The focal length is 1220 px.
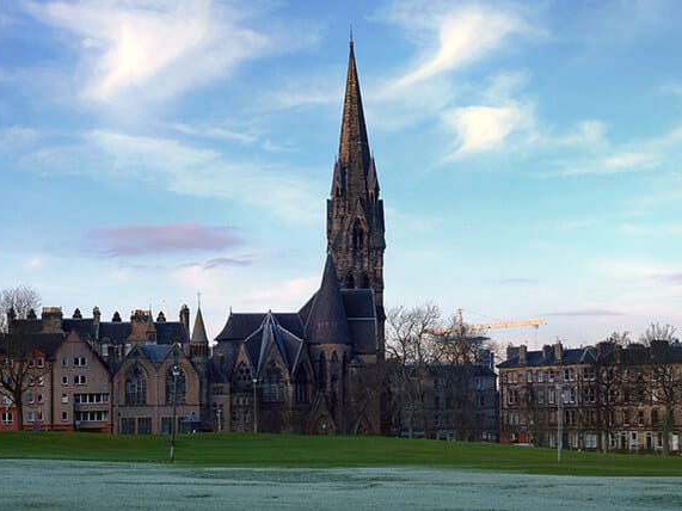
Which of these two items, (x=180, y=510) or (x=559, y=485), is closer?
(x=180, y=510)

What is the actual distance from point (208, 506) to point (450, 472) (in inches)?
1120

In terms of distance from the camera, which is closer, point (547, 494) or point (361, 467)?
point (547, 494)

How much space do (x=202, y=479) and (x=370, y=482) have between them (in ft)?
23.0

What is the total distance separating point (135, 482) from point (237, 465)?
21563 mm

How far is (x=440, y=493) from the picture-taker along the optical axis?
42859 millimetres

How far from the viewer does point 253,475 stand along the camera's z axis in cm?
5426

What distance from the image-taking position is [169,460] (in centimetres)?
7370

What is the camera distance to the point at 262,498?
38.9 metres

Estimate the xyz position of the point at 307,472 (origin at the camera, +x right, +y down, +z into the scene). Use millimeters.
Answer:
(-1630, 10565, 59618)

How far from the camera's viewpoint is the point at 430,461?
7946cm

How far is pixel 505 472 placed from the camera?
210ft

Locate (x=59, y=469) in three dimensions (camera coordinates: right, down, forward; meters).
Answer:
(-13.21, 10.05, 57.29)

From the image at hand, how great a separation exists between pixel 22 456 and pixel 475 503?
142ft

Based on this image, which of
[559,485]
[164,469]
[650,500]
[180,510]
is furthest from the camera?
[164,469]

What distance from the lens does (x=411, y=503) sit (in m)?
38.0

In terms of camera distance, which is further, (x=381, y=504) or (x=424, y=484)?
(x=424, y=484)

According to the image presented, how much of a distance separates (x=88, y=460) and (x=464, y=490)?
33241 mm

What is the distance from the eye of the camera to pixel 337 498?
39250mm

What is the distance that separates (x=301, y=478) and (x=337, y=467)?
14570 mm

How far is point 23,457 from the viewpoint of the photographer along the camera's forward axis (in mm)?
72355

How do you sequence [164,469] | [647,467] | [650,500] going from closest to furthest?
[650,500]
[164,469]
[647,467]

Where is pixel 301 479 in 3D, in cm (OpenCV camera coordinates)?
(-167, 947, 5174)
